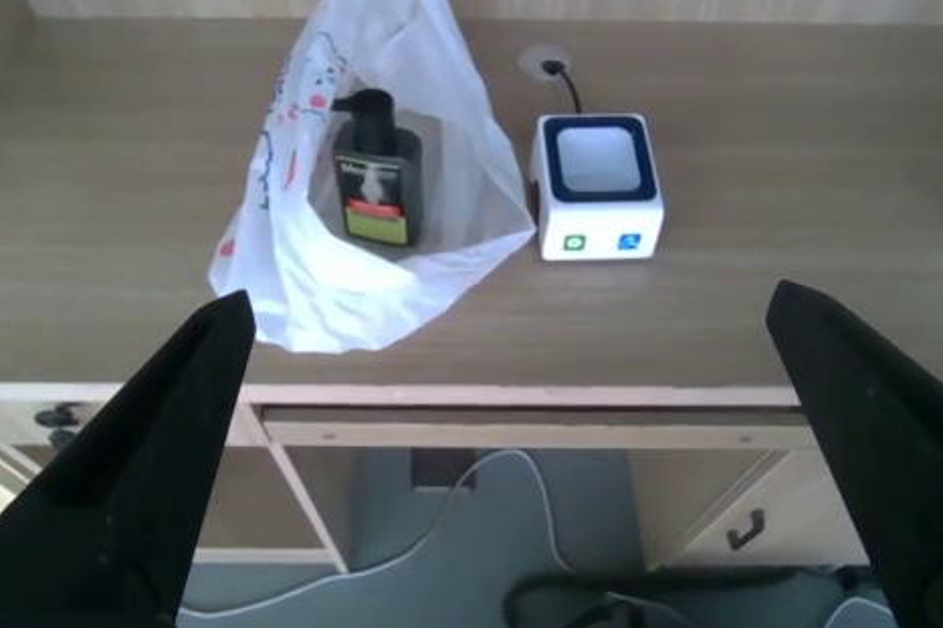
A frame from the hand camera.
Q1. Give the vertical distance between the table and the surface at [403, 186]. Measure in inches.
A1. Approx. 2.8 inches

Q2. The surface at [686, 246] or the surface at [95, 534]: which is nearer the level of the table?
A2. The surface at [686, 246]

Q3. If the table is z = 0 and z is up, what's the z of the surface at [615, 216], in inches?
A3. Approx. 1.9 inches

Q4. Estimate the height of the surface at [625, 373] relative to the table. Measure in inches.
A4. Approx. 0.0 inches

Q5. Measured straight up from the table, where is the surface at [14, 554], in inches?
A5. Approx. 14.2 inches

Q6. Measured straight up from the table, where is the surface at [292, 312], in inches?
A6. Approx. 2.1 inches

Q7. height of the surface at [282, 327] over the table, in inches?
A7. Approx. 1.5 inches

